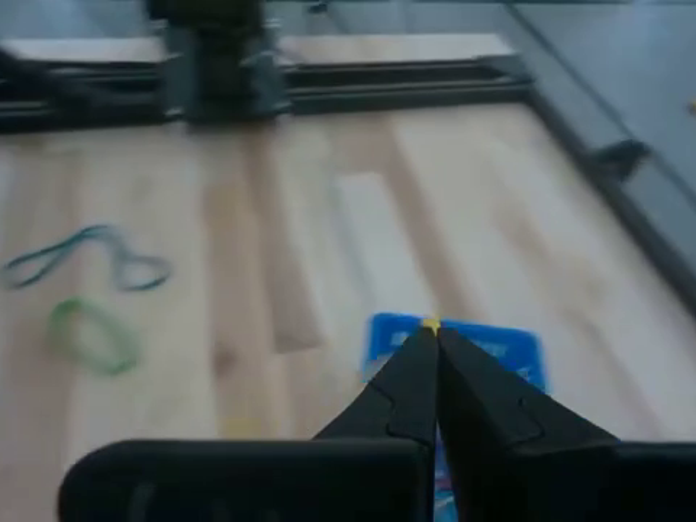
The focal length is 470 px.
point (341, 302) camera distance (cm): 38.1
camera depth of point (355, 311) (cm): 37.7
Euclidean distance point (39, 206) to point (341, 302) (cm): 27.2
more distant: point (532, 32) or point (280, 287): point (532, 32)
